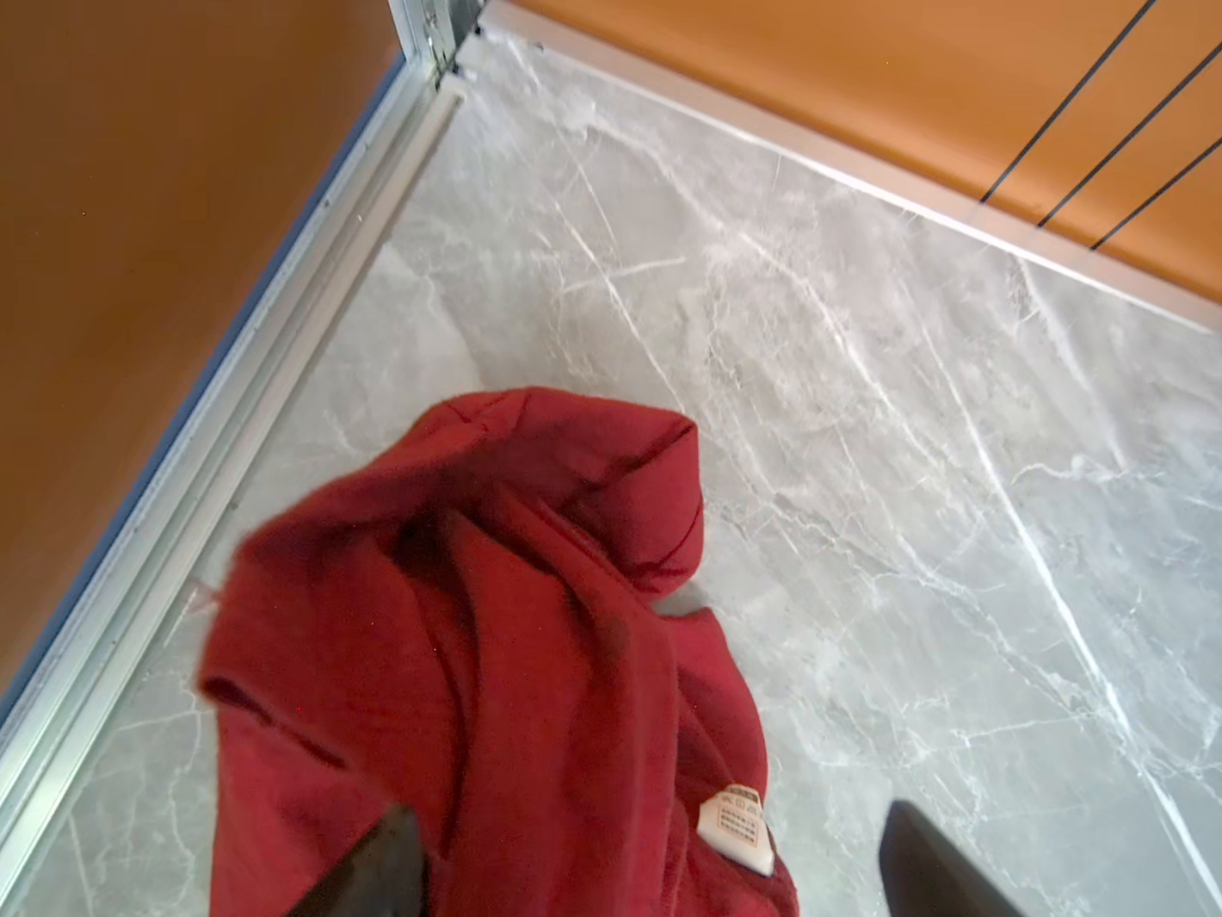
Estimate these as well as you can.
[INFO] the cloth depth (from camera) (m): 0.15
[INFO] object width the small white label (m): 0.02
